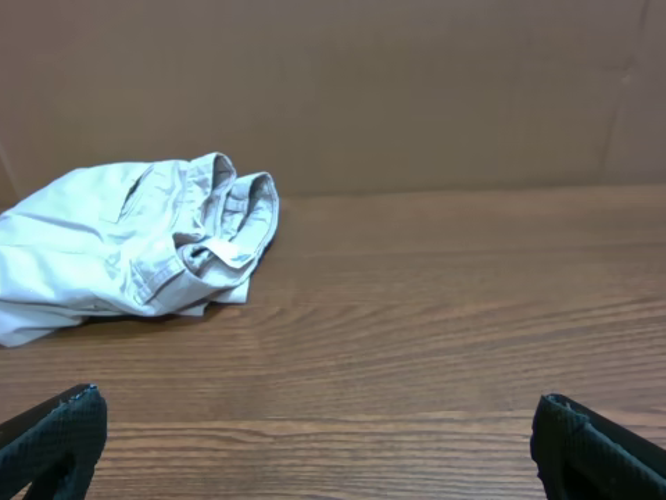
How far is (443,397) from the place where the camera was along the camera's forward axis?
31.1cm

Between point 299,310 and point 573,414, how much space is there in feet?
1.075

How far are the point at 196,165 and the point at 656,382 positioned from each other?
0.456m

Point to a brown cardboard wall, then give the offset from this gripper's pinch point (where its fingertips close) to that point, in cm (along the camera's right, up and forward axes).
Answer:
[321, 84], offset (-1.2, 23.8, 45.9)

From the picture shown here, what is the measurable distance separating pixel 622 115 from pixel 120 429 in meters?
0.666

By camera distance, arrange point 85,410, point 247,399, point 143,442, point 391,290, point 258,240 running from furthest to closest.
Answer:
1. point 258,240
2. point 391,290
3. point 247,399
4. point 143,442
5. point 85,410

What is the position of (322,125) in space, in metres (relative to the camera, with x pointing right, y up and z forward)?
(-0.014, 0.160, 0.580)

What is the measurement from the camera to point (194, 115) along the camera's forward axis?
0.568 metres

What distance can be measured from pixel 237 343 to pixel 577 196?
48.3 cm

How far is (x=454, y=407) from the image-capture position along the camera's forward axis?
0.996 feet

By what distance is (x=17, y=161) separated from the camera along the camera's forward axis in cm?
59.2

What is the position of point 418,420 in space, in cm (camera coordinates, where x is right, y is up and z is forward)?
(5.6, -11.1, 29.5)

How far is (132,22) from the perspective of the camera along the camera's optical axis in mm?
512

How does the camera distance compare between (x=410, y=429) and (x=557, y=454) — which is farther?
(x=410, y=429)

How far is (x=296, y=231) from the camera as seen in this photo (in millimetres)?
533

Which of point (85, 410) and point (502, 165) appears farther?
point (502, 165)

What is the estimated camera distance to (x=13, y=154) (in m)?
0.587

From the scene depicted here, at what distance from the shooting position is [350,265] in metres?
0.462
